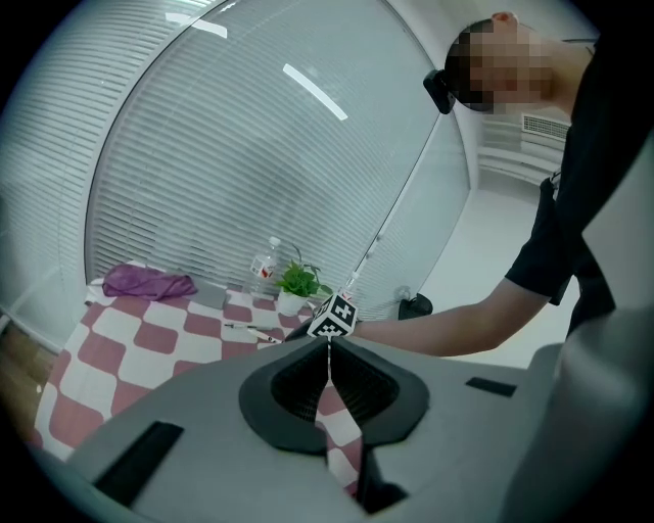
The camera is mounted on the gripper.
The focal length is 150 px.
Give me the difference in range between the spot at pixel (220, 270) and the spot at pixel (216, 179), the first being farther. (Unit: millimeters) 111 mm
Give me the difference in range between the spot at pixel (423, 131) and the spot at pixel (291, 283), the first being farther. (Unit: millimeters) 144 mm
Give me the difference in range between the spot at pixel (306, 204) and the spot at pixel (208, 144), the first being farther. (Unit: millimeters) 230 mm
